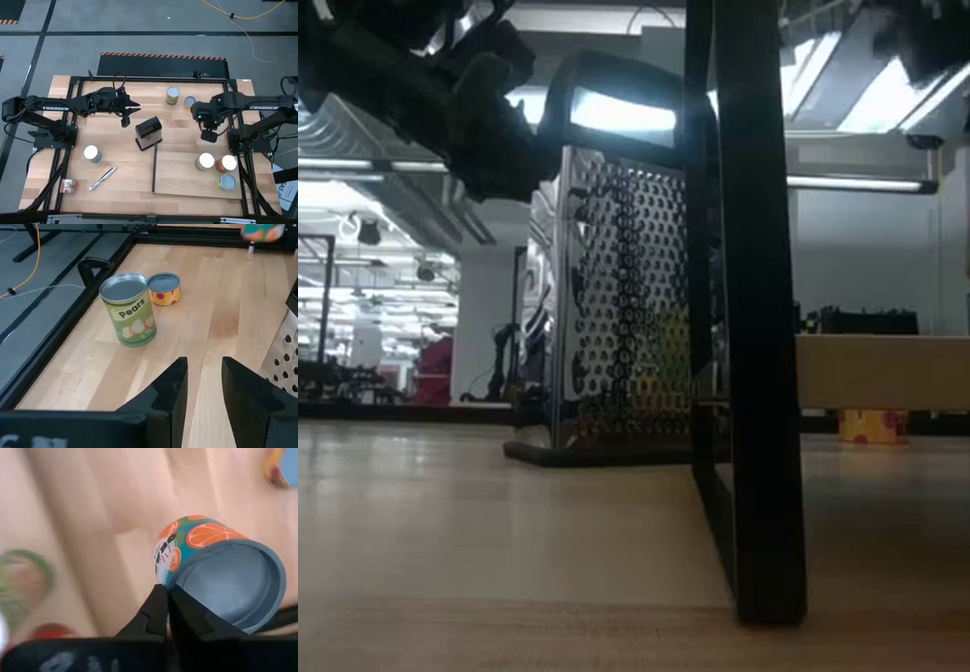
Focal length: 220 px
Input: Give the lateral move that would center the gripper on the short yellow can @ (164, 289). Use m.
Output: Close to 0.045 m to the left.
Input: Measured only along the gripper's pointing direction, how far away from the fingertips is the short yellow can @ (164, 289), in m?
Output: Around 0.310 m to go.
